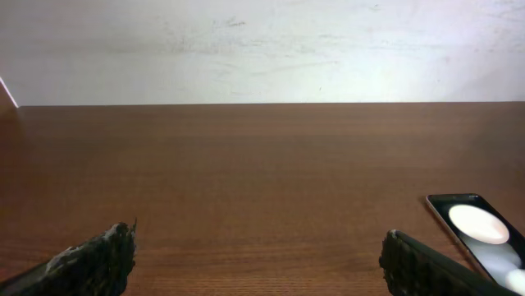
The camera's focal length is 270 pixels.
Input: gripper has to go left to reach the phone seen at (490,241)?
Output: No.
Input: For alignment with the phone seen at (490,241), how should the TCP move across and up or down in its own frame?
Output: Right 0.247 m, down 0.143 m.
